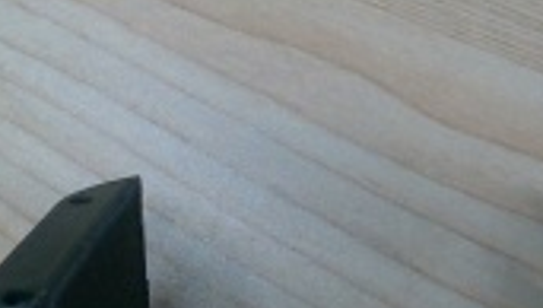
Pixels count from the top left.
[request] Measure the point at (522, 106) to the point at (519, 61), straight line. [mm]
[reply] 11 millimetres or so.
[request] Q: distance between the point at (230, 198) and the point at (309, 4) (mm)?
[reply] Just about 47 millimetres.
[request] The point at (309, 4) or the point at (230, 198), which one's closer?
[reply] It looks like the point at (230, 198) is nearer.
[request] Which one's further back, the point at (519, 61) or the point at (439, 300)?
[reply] The point at (519, 61), I'd say.
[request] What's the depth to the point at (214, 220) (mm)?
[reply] The point at (214, 220) sits about 116 millimetres away.
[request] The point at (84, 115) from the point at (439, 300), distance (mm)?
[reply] I get 71 millimetres.
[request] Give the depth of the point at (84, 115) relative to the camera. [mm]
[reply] Close to 129 millimetres.
